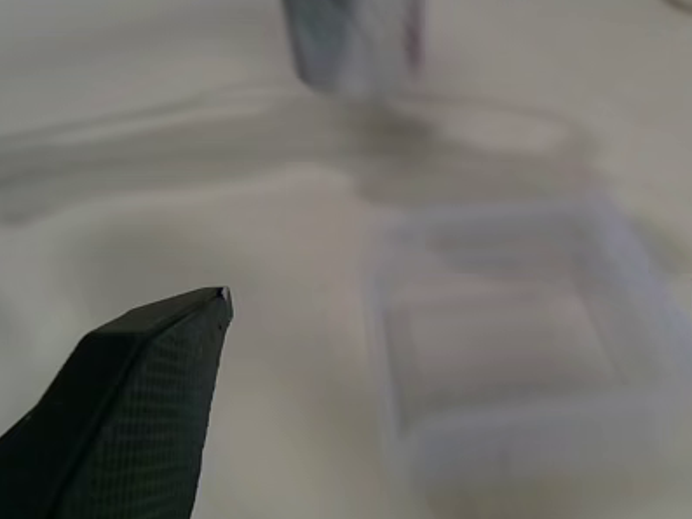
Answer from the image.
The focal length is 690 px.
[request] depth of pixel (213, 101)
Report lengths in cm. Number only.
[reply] 40
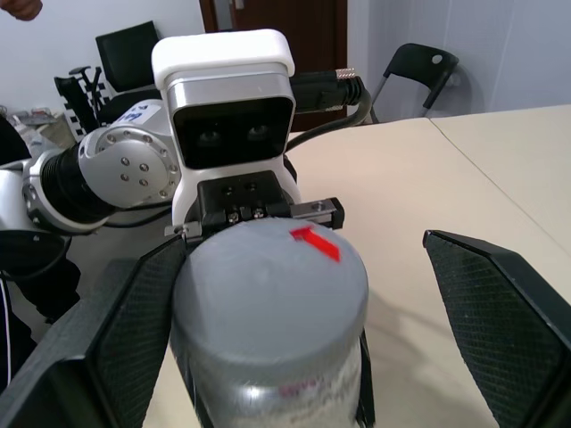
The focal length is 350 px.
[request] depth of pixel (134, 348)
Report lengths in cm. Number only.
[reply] 7
